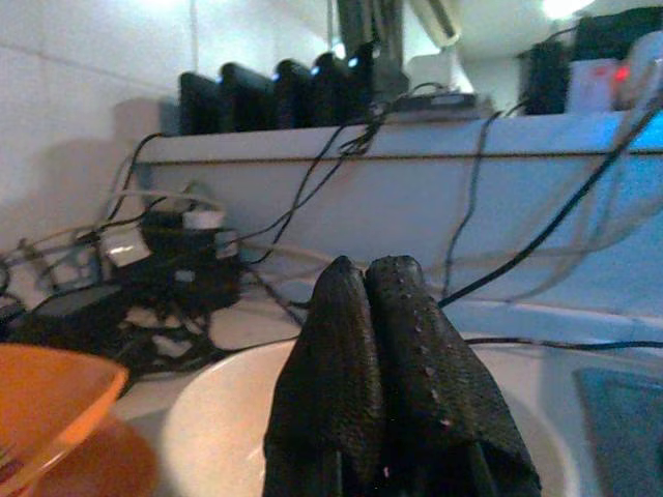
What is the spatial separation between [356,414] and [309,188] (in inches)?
19.95

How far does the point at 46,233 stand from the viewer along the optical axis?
0.575 m

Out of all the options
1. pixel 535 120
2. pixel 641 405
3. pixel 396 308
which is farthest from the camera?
pixel 535 120

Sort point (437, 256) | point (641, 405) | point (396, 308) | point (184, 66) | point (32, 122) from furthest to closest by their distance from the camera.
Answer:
1. point (184, 66)
2. point (32, 122)
3. point (437, 256)
4. point (641, 405)
5. point (396, 308)

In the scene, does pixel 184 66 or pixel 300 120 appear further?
pixel 184 66

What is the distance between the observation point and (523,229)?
0.438 meters

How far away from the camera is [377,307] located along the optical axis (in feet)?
0.259

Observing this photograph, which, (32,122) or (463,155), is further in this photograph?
(32,122)

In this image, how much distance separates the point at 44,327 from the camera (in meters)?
0.324

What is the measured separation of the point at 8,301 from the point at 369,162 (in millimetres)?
424

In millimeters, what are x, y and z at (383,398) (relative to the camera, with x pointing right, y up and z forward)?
(7, -22, 61)

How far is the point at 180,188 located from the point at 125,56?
23.4 cm

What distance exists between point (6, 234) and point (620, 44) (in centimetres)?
74.9

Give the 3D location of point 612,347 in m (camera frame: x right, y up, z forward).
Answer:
(0.280, -0.098, 0.417)

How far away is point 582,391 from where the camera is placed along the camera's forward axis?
1.142 feet

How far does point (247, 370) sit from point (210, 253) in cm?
33.6

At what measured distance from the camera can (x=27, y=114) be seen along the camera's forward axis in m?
0.550

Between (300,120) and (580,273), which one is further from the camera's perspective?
(300,120)

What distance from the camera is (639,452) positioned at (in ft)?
0.901

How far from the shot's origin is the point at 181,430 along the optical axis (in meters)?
0.196

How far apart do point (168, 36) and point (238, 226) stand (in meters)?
0.404

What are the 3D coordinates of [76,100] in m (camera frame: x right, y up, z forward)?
(-0.375, 0.217, 0.605)

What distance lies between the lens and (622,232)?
1.336 ft
